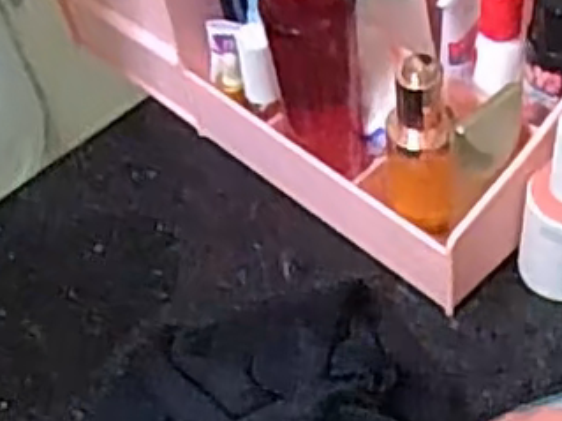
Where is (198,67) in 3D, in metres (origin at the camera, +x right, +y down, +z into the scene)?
(-0.049, -0.085, 0.659)

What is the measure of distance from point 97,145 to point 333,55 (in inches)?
8.02

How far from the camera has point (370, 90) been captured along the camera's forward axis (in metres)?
0.618

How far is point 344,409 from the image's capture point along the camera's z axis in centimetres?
50.7

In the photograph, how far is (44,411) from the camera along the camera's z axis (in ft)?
1.864

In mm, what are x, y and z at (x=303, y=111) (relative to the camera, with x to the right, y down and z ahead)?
(13, -55, 606)

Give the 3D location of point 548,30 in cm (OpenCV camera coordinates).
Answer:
(13.9, -9.4, 55.7)

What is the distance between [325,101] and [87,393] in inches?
7.77

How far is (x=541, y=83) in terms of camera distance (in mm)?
576

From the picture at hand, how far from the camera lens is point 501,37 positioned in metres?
0.577

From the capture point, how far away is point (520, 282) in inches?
24.11

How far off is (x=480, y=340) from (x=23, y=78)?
1071 millimetres

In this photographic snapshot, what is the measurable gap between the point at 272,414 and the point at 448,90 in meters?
0.204

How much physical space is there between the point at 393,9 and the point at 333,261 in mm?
148

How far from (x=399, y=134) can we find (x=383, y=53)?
0.067 m

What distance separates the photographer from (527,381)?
1.872ft

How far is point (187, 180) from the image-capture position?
2.236 feet

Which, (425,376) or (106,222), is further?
(106,222)

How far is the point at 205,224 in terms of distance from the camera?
65.8cm

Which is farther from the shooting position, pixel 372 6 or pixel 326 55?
pixel 372 6
